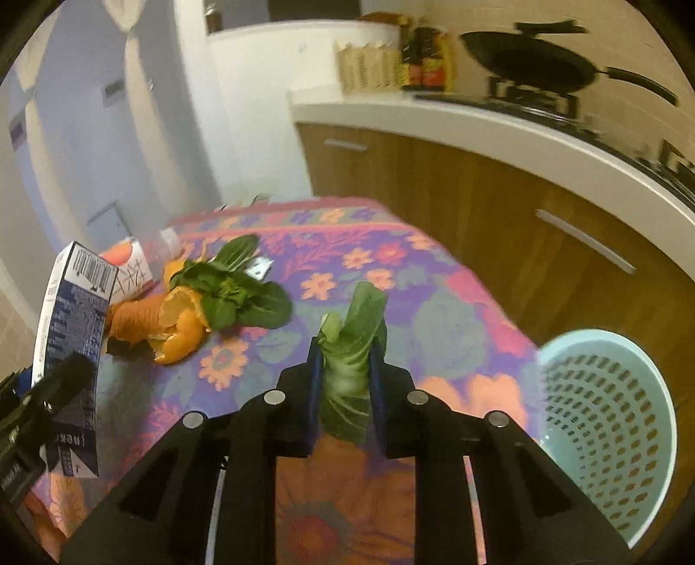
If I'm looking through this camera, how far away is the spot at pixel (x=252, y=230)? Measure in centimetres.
It's about 31.3 centimetres away.

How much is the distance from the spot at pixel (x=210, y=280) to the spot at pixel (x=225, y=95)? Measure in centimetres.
They're about 57.0 centimetres apart.

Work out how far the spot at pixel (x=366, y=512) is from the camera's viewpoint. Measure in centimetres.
Looks like 9.8 centimetres.

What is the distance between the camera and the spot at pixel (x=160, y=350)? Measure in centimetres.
The spot at pixel (x=160, y=350) sits about 16.5 centimetres away.

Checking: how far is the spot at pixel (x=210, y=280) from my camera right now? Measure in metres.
0.169 metres, roughly.

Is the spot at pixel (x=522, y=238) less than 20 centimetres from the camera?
no

